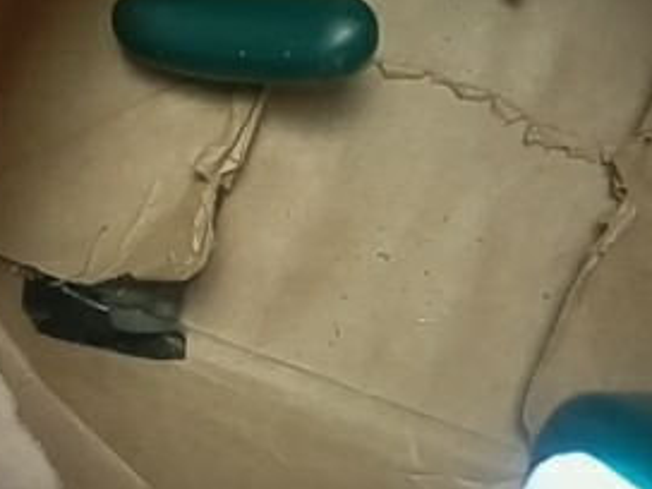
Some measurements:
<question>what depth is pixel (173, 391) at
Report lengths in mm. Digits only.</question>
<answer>220</answer>
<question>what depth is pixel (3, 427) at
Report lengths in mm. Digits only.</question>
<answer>104</answer>
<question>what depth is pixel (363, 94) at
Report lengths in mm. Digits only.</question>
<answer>231</answer>
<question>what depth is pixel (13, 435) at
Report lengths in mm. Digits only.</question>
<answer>104</answer>
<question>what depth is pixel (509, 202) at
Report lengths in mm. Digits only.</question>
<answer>235</answer>
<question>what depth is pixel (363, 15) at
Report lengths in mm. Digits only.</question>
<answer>194</answer>
